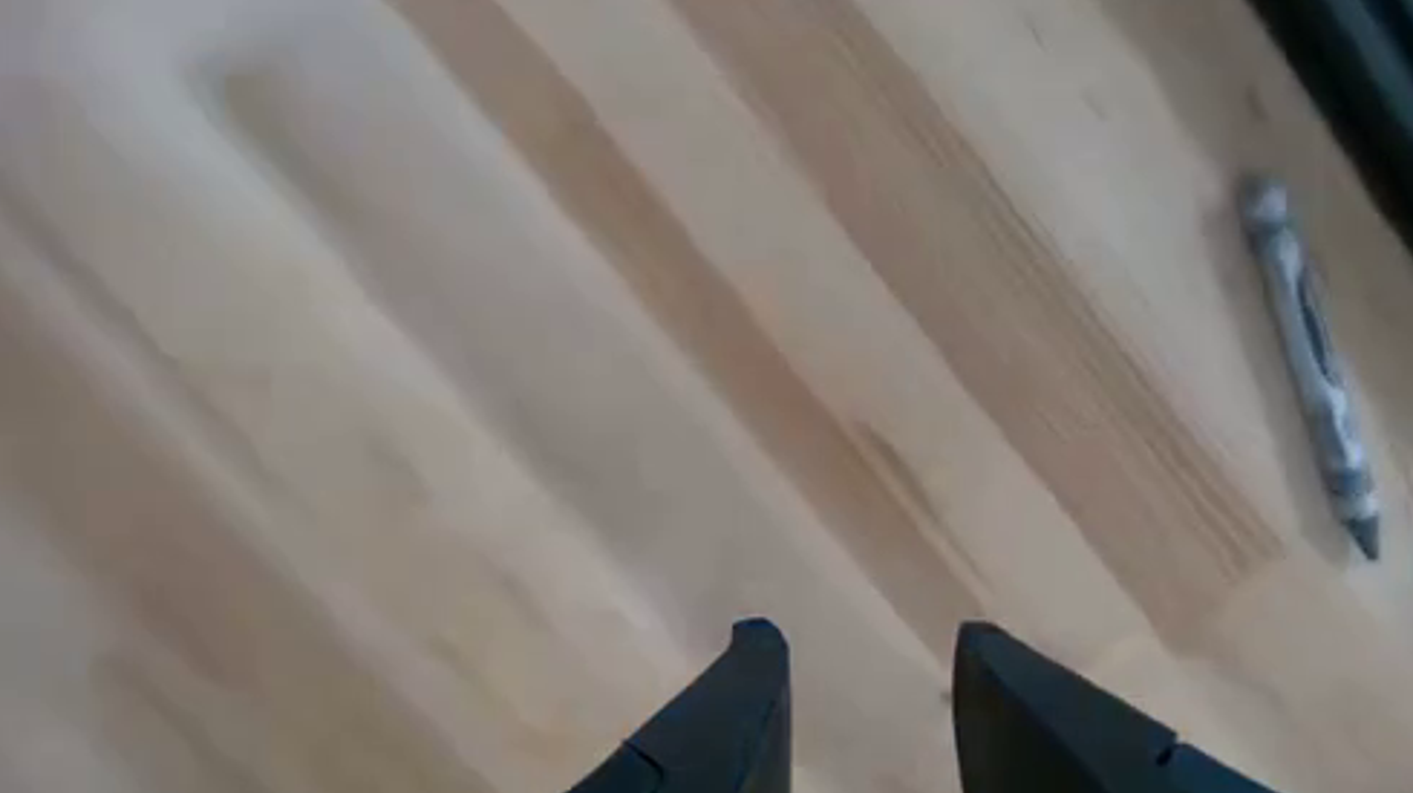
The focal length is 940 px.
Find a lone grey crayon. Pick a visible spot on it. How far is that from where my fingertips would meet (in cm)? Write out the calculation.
Where the fingertips would meet: pixel (886, 661), depth ≈ 10.9 cm
Lone grey crayon: pixel (1310, 359), depth ≈ 21.3 cm
Ahead = object depth - fingertip depth = 21.3 - 10.9 = 10.4 cm
Right of the fingertips ≈ 10.7 cm
Down from the fingertips ≈ -5.1 cm
Straight-line distance = sqrt(ahead^2 + right^2 + down^2) = sqrt(10.4^2 + 10.7^2 + (-5.1)^2) = 15.8 cm
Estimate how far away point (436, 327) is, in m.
0.203
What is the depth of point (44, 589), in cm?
20.8
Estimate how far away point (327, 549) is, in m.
0.210
